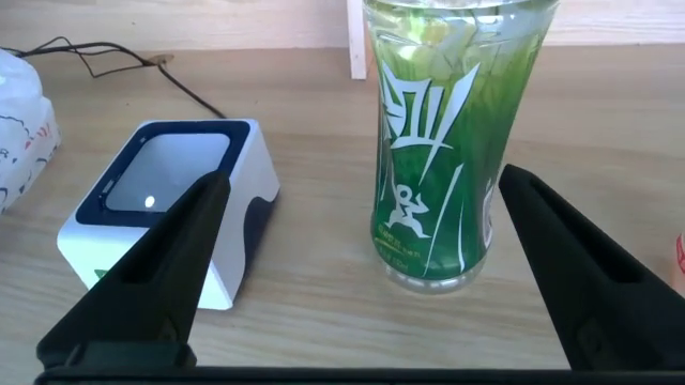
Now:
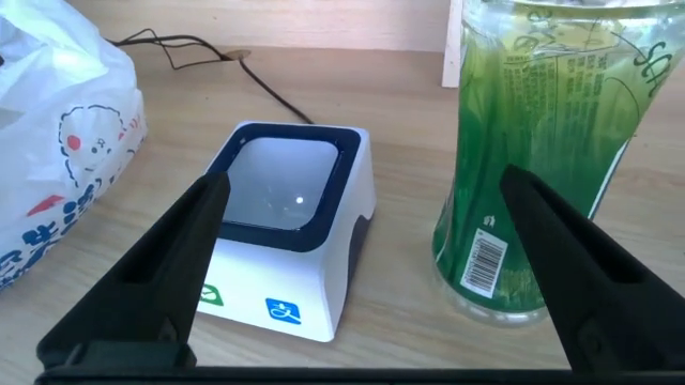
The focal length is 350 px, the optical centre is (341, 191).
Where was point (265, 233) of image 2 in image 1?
[158, 217]
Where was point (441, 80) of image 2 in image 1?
[350, 73]
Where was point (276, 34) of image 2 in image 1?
[197, 37]
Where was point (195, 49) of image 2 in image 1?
[115, 56]
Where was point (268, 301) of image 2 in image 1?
hidden
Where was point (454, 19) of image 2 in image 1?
[353, 17]
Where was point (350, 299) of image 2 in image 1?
[251, 272]
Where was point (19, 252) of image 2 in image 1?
out of view
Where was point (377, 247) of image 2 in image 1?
[280, 226]
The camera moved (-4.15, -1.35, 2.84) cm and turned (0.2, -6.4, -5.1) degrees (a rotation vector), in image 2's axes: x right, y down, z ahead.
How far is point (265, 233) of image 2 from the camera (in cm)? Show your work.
In image 1: (158, 217)
Lens distortion: small
Without the rotation = (158, 217) rotated by (-0.2, 6.4, 5.1) degrees = (204, 203)
Disparity in x = 204 - 265 = -61 px
Pixels from centre = 204 - 341 = -137 px
Depth = (focal length · move right - pixels from centre · move ahead) / disparity = (350 · (-4.15) - (-137) · 2.84) / (-61) = (-1452.5 - (-389.08)) / (-61) = -1063.42 / (-61) = 17.4 cm
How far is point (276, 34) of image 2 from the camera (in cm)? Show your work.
In image 1: (197, 37)
Lens distortion: small
Without the rotation = (197, 37) rotated by (-0.2, 6.4, 5.1) degrees = (254, 34)
Disparity in x = 254 - 276 = -22 px
Pixels from centre = 254 - 341 = -87 px
Depth = (focal length · move right - pixels from centre · move ahead) / disparity = (350 · (-4.15) - (-87) · 2.84) / (-22) = (-1452.5 - (-247.08)) / (-22) = -1205.42 / (-22) = 54.8 cm
